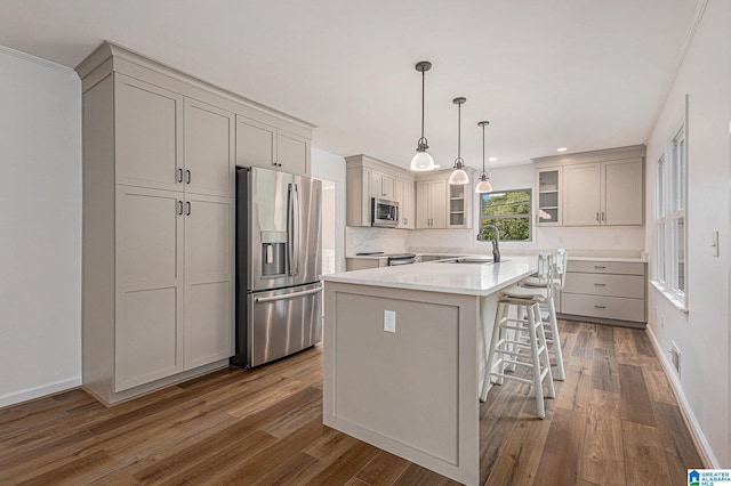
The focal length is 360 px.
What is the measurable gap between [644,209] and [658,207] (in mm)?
1126

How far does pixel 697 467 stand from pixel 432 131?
3563 millimetres

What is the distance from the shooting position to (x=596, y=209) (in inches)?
206

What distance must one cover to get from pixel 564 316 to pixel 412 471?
4.34m

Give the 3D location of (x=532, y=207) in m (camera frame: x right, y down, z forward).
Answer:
(2.78, -0.60, 6.00)

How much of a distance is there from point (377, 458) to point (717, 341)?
5.77 ft

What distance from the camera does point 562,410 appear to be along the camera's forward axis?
96.5 inches

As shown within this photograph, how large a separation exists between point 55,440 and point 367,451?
5.91ft

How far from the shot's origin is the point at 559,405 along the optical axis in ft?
8.26

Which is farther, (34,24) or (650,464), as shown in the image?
(34,24)

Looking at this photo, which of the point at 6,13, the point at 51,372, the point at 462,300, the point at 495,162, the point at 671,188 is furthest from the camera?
the point at 495,162

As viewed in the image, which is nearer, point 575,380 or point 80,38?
point 80,38

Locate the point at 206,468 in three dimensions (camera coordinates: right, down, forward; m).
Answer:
(-0.81, 1.14, 1.84)

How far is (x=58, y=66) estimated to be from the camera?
8.86 ft

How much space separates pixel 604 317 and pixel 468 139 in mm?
3011

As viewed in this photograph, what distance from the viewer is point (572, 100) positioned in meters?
3.33

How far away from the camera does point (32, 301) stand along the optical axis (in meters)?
2.60

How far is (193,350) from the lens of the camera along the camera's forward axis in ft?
9.70

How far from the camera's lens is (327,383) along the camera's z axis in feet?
7.36

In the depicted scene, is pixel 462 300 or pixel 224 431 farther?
pixel 224 431

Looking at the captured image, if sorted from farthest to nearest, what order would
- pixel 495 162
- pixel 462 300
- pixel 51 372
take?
pixel 495 162 > pixel 51 372 > pixel 462 300

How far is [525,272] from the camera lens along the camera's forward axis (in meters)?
2.70

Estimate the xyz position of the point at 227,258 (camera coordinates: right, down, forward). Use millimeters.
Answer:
(-1223, 137, 3215)
